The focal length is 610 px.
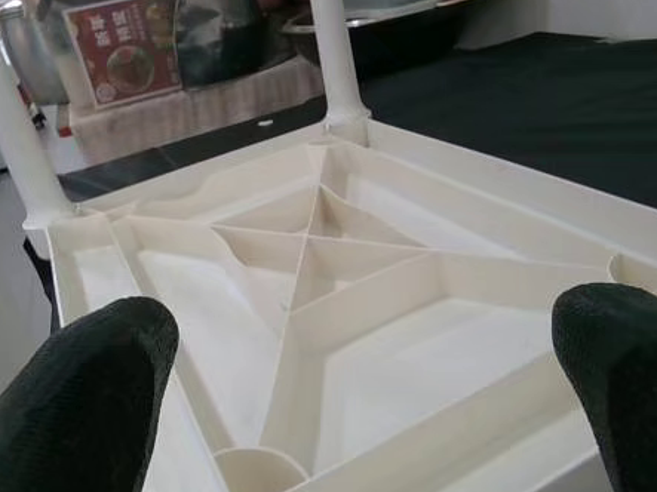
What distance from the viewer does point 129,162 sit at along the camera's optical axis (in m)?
0.801

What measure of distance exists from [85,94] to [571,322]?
119.9cm

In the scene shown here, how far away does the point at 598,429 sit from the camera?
0.090 metres

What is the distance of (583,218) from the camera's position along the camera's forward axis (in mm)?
376

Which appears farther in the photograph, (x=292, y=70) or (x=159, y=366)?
(x=292, y=70)

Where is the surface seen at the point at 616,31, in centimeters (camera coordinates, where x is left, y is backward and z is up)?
(-42.4, -88.3, 31.6)

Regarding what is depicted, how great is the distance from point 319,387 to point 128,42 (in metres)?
0.992

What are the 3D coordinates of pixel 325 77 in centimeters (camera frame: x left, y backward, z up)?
(0.3, -66.0, 18.5)

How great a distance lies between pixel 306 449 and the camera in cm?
27.5

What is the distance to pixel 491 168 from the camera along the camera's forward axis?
46.0cm

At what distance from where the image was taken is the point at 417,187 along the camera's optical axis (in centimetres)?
49.7

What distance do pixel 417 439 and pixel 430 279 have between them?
0.148m

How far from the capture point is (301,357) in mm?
331

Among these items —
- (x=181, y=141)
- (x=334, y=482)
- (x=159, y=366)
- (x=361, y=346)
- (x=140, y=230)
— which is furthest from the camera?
(x=181, y=141)

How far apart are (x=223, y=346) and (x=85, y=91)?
946mm

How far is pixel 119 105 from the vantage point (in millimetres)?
1146

